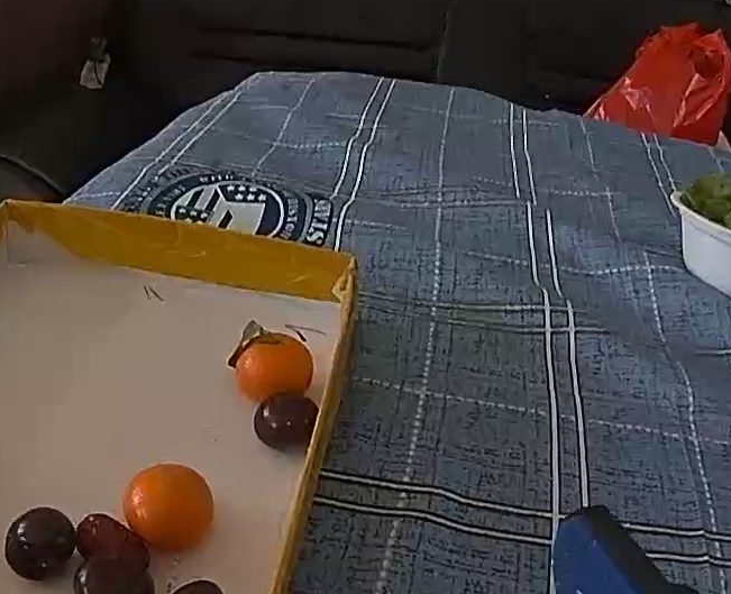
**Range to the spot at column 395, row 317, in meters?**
0.419 m.

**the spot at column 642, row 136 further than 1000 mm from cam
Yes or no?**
No.

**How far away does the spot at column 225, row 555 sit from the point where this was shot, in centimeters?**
25.9 cm.

